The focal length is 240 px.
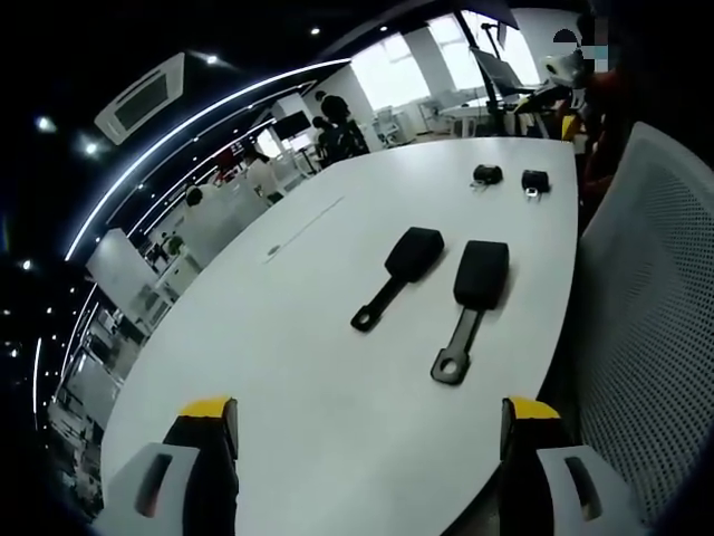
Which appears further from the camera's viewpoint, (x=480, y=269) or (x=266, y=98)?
(x=266, y=98)

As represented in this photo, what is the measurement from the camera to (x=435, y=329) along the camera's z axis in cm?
22.5

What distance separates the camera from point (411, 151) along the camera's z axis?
689mm

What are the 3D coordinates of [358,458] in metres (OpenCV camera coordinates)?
(-0.005, 0.151, 0.162)

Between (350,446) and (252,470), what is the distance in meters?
0.128

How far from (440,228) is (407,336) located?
7.22 inches

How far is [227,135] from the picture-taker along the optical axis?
4.226 m

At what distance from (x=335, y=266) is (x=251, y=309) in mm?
179

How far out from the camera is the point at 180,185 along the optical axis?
392.4cm

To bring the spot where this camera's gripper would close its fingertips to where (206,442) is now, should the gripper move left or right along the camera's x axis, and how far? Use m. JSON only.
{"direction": "left", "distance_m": 0.061}

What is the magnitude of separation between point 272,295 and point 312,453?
0.945ft

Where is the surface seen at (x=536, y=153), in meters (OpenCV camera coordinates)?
(0.409, -0.306, 0.387)

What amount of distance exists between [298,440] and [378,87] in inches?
210.00

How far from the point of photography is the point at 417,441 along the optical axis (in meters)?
0.156

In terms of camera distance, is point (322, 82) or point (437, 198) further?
point (322, 82)

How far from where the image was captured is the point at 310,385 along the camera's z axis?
0.237 metres

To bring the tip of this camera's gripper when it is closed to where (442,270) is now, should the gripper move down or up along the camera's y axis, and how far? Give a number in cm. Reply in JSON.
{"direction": "up", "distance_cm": 7.2}

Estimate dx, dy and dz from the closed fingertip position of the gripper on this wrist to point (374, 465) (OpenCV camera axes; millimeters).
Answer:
(5, 93, 37)

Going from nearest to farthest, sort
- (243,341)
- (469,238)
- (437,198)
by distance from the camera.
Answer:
(469,238)
(243,341)
(437,198)

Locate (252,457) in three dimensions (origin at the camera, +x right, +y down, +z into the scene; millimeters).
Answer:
(-126, 197, 190)

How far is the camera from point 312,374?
0.811 ft

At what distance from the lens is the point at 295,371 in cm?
26.0

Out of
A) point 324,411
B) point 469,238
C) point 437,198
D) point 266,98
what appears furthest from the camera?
point 266,98

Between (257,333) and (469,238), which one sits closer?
(469,238)

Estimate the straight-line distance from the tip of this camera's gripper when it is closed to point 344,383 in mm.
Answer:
120

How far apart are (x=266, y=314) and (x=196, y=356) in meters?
0.203

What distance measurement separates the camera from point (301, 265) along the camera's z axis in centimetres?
43.1
